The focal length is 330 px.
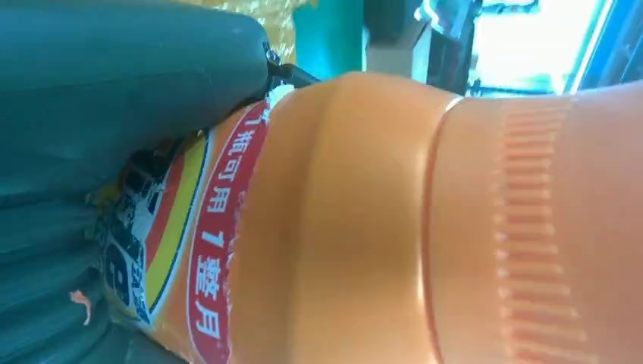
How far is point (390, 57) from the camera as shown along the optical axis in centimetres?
81.3

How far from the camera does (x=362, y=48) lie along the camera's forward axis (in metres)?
0.771
